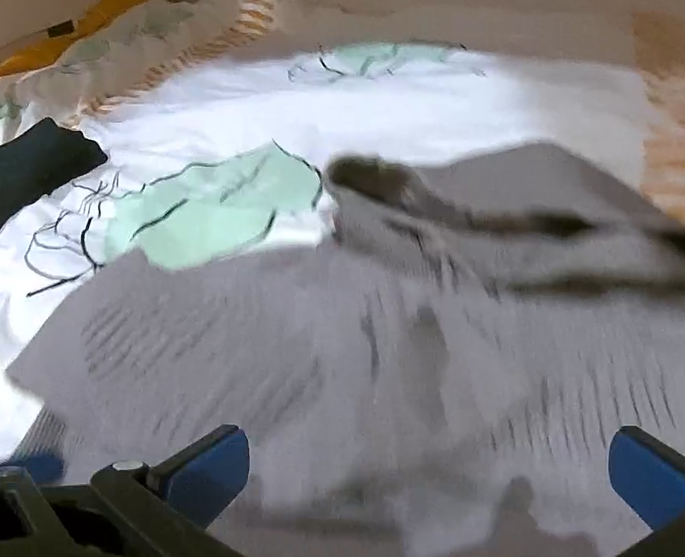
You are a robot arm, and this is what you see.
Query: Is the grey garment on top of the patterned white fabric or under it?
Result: On
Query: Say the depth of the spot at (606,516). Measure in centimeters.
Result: 18.0 cm
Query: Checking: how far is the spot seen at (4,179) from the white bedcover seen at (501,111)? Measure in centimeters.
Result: 57.8 cm
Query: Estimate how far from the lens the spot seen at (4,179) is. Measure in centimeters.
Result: 57.3 cm
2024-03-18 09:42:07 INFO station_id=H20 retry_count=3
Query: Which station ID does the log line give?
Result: The log line gives the station ID as H20.
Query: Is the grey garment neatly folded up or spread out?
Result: It is spread out, with part of it bunched up and folded over.
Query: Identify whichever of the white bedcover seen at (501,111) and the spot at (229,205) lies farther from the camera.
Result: the white bedcover seen at (501,111)
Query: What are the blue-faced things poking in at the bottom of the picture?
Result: They are the fingers of the gripper that the camera is mounted on.
